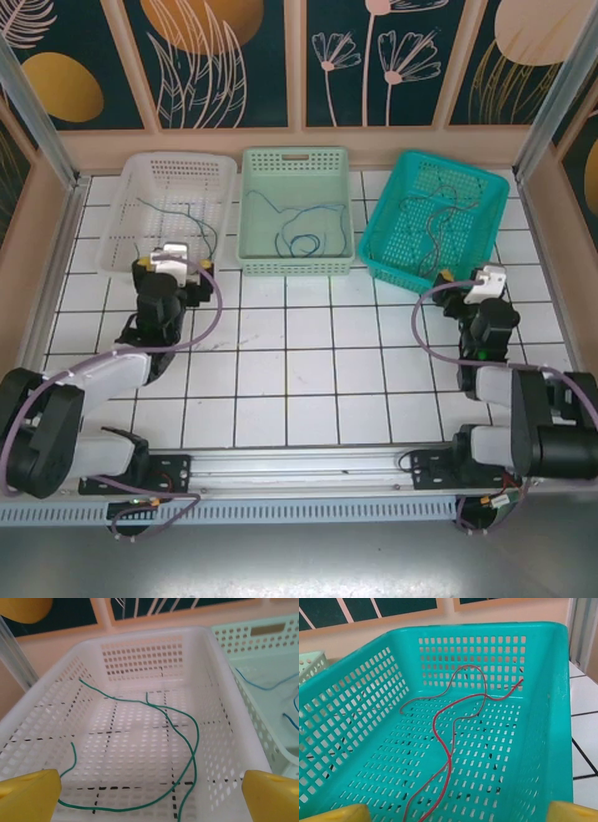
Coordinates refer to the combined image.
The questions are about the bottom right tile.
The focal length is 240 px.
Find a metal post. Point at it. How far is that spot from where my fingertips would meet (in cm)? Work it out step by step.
Where the fingertips would meet: at (458, 815), depth ≈ 9.3 cm
Metal post: at (583, 616), depth ≈ 44.8 cm
Forward = object depth - fingertip depth = 44.8 - 9.3 = 35.5 cm
Right of the fingertips ≈ 24.5 cm
Down from the fingertips ≈ -24.5 cm
Total distance = sqrt(forward^2 + right^2 + down^2) = sqrt(35.5^2 + 24.5^2 + (-24.5)^2) = 49.6 cm
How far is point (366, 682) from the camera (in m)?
0.315
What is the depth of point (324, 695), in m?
0.257
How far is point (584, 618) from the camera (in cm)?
44.8
